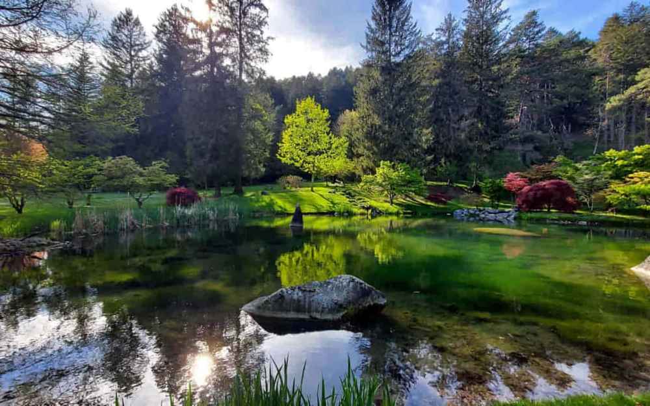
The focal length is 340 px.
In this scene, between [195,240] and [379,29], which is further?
[379,29]

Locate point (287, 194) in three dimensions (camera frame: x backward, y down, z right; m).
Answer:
(-32.03, -0.80, -3.53)

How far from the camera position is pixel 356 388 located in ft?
8.82

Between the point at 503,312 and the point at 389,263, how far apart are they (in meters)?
4.90

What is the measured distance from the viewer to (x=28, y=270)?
11.2 meters

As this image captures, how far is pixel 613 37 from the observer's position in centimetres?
4444

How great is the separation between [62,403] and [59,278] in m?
7.45

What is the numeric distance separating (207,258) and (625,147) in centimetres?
5293

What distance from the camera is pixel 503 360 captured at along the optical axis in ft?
18.0

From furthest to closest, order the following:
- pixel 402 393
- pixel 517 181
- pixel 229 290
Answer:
pixel 517 181 > pixel 229 290 > pixel 402 393

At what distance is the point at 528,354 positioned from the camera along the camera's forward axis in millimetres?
5691

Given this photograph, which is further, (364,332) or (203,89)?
(203,89)

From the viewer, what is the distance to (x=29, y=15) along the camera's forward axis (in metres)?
6.98

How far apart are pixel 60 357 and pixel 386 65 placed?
37675 millimetres

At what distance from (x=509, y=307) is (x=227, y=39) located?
31.0 meters

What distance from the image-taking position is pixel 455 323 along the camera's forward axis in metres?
6.95

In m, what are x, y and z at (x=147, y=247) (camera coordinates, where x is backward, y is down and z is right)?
(-14.87, 1.97, -7.77)

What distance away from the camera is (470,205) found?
108ft

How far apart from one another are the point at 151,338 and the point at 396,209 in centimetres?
2724

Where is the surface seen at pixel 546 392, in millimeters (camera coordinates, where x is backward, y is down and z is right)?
(-4609, 2571, 3009)

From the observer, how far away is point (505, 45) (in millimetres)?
41812

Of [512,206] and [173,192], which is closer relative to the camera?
[173,192]

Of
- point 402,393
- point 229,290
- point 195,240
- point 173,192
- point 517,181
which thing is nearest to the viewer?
point 402,393
